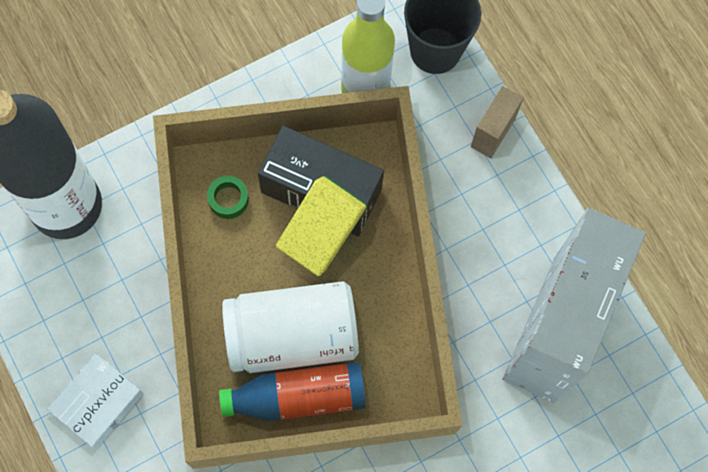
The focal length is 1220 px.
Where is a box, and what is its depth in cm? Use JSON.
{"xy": [574, 306], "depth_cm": 122.9}
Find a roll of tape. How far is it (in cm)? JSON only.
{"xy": [221, 185], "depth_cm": 145.1}
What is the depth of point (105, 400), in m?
1.365
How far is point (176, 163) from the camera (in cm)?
147.1
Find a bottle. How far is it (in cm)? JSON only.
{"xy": [367, 49], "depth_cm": 134.7}
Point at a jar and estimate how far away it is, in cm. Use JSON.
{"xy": [290, 327], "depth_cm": 132.8}
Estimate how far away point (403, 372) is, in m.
1.405
